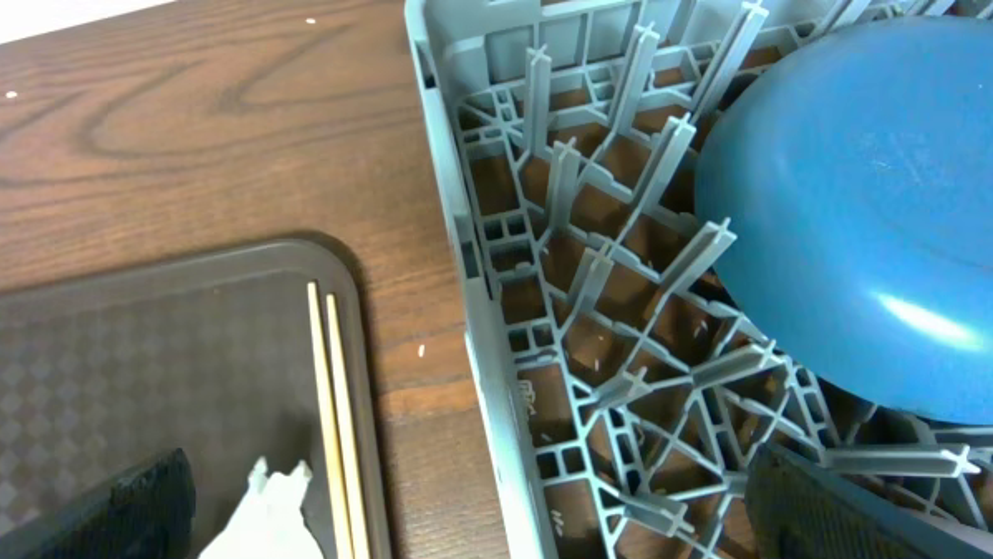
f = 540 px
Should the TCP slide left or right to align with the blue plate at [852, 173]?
Right
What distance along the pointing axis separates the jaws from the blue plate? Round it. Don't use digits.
Fifteen centimetres
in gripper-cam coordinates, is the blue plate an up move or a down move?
Up
